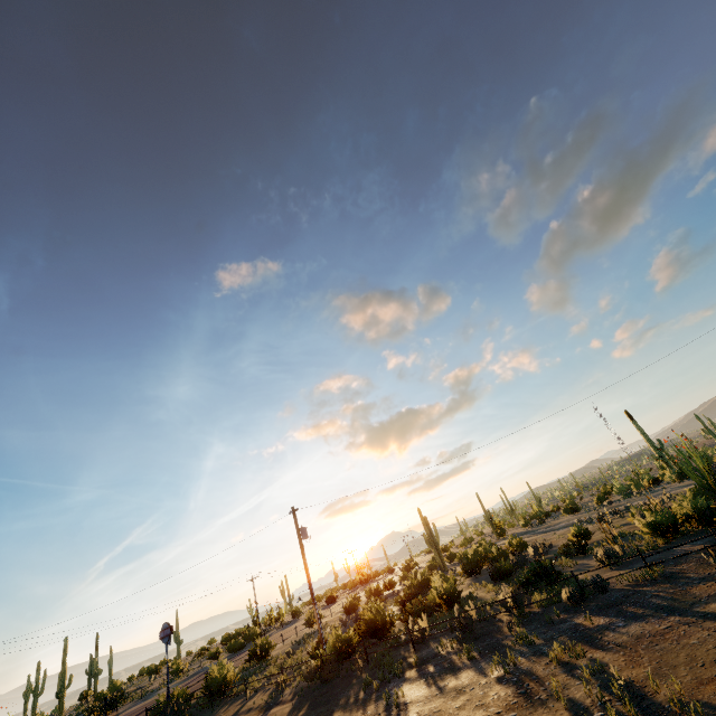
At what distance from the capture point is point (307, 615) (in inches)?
1515

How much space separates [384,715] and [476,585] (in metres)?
19.7

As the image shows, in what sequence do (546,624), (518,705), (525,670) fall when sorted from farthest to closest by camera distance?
(546,624), (525,670), (518,705)

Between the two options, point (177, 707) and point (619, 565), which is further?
point (177, 707)

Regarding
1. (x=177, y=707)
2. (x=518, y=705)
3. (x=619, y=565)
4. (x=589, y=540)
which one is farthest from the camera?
(x=589, y=540)

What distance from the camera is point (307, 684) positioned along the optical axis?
695 inches

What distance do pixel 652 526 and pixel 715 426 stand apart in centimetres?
5548

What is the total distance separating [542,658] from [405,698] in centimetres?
451

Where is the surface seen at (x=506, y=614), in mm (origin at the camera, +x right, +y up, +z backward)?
(6890, -11934, -16641)

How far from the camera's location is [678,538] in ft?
60.4

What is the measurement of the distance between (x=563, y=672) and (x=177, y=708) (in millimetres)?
21901

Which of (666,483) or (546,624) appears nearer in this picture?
(546,624)

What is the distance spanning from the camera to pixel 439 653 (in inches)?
582

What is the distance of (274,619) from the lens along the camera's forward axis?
7575cm

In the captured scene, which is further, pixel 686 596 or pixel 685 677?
pixel 686 596

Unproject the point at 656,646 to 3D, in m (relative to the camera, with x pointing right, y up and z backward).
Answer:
(7.36, -7.11, -8.84)

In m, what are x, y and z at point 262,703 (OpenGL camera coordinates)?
(-4.60, -16.58, -17.20)

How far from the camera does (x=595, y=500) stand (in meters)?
59.5

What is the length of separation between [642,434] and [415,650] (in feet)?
166

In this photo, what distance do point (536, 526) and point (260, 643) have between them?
53338 millimetres

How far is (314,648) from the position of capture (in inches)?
818

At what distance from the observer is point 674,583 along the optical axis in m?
12.6

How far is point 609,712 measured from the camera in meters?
6.76
